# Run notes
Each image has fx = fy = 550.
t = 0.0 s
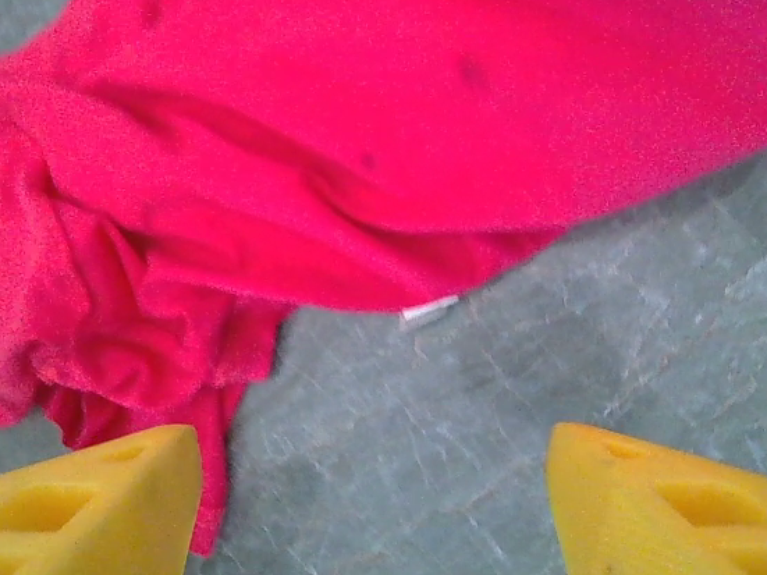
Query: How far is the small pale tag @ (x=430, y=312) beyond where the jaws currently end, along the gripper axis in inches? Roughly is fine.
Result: Around 6 in forward.
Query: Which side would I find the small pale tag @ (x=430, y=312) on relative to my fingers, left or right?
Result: Right, I think.
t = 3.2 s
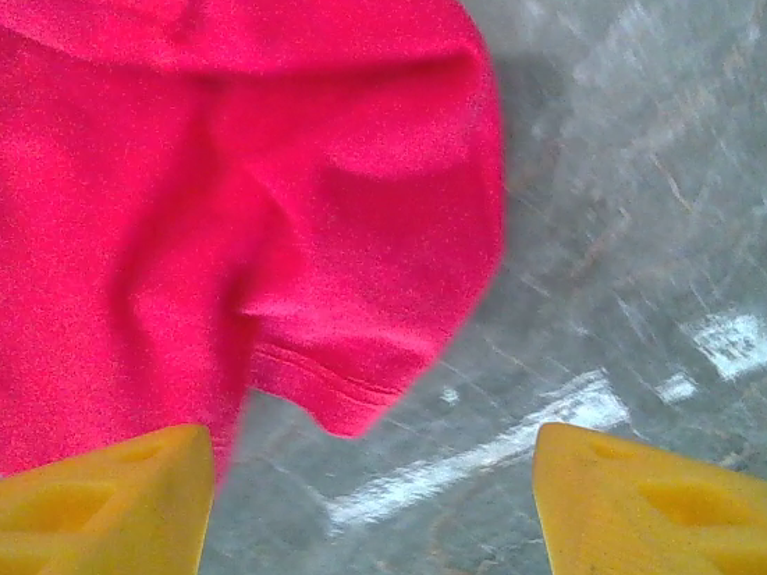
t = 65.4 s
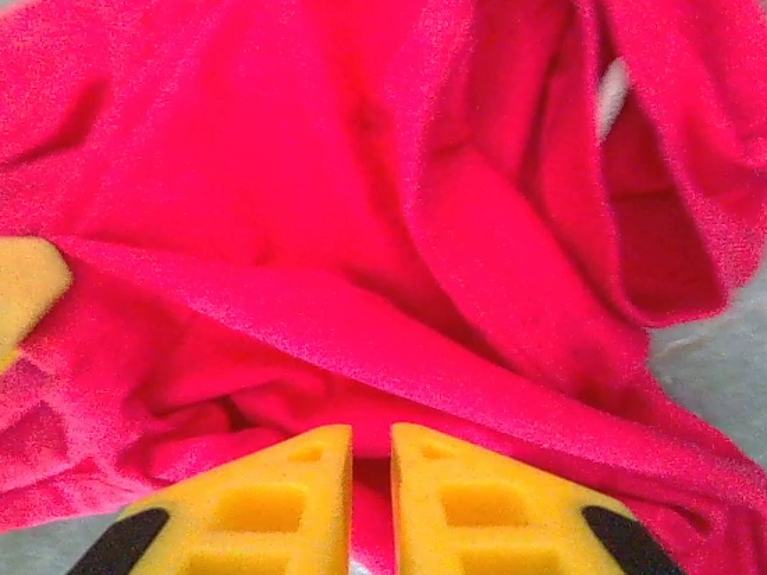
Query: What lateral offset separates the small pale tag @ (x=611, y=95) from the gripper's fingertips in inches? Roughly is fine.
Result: Just about 3 in to the right.
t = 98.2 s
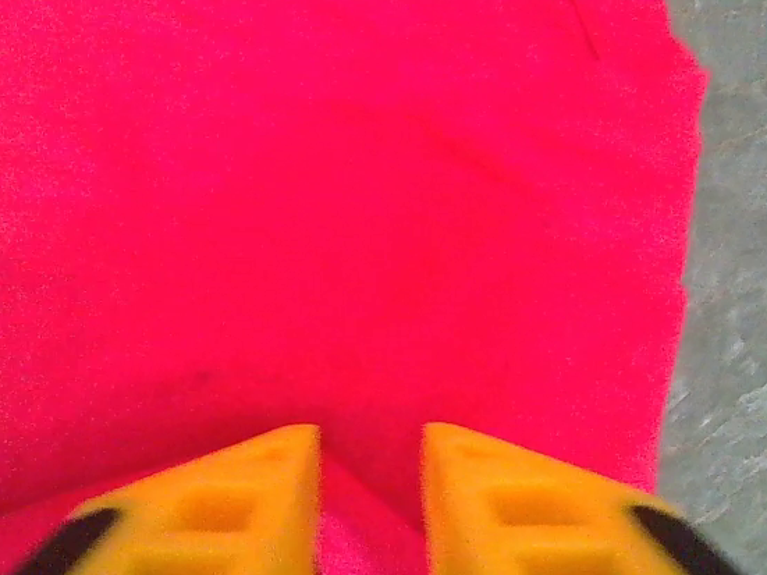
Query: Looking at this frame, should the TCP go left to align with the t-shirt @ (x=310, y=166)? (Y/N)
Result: Y
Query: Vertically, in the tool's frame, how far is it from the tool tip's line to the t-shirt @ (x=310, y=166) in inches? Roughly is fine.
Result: Nudge it 1 in up.
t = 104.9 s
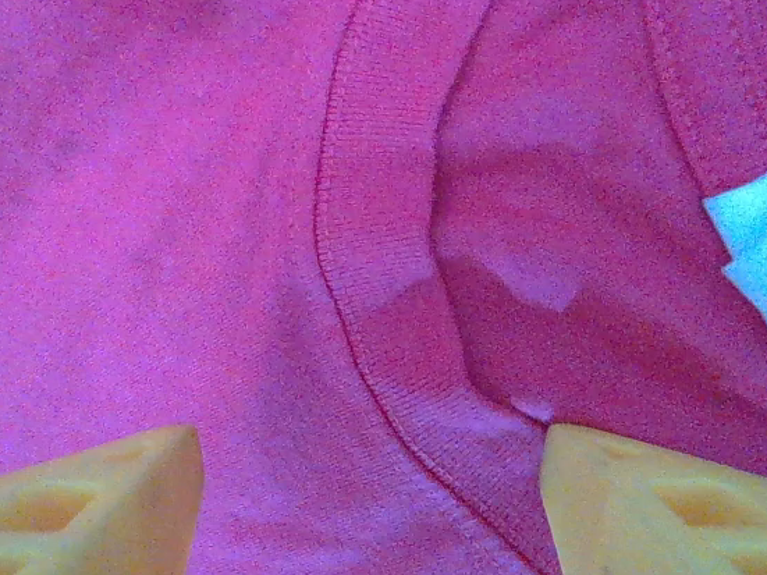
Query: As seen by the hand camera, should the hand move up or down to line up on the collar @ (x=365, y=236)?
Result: Shift up.
